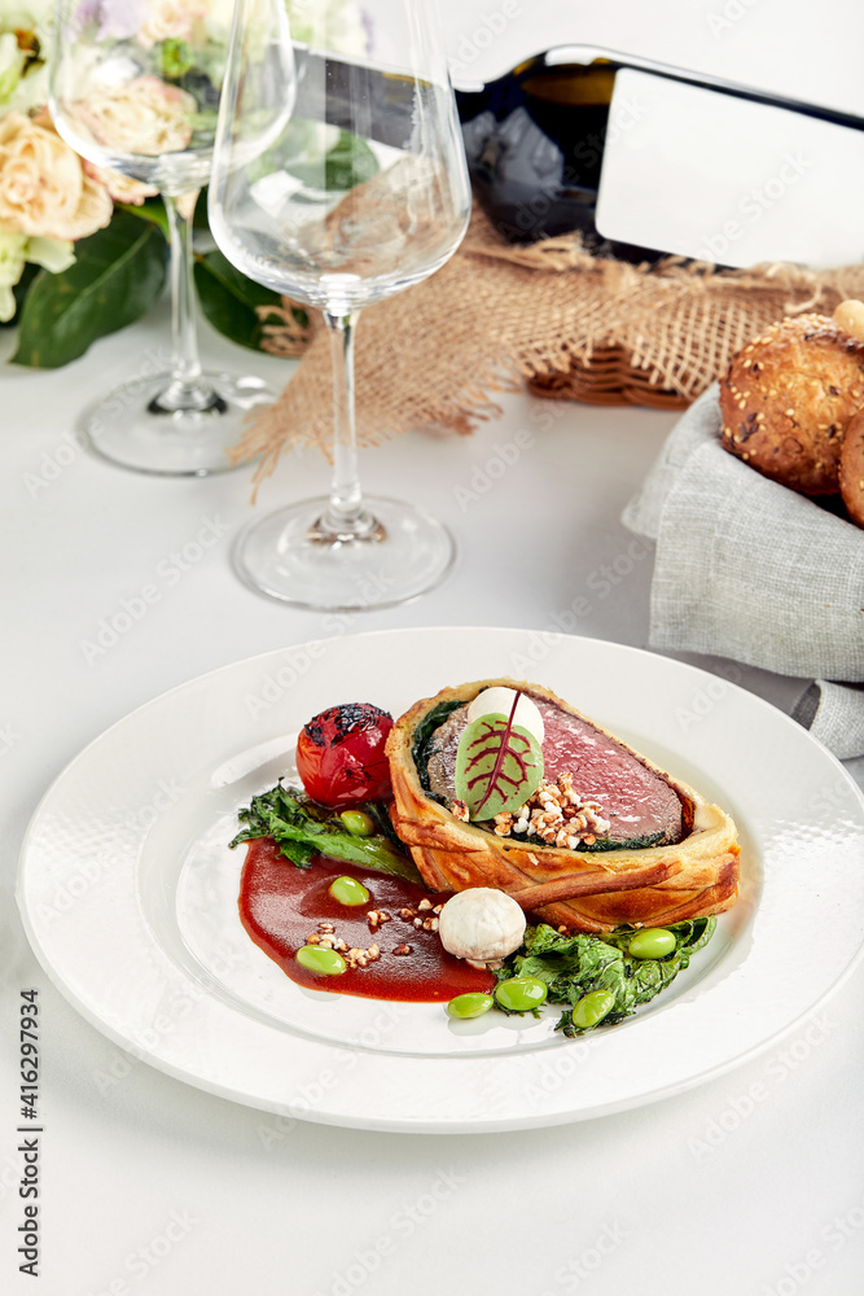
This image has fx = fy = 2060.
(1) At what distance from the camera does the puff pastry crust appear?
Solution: roughly 65.1 cm
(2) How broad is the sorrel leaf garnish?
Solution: roughly 2.8 cm
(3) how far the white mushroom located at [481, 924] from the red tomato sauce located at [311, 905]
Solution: roughly 6.6 cm
